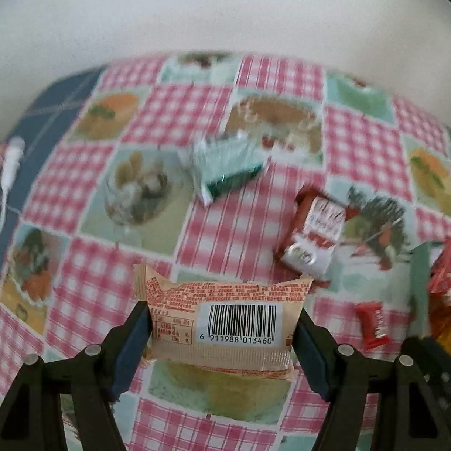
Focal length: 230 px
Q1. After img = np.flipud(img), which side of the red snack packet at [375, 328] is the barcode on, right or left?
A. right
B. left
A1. B

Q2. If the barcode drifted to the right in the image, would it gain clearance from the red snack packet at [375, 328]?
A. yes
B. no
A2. B

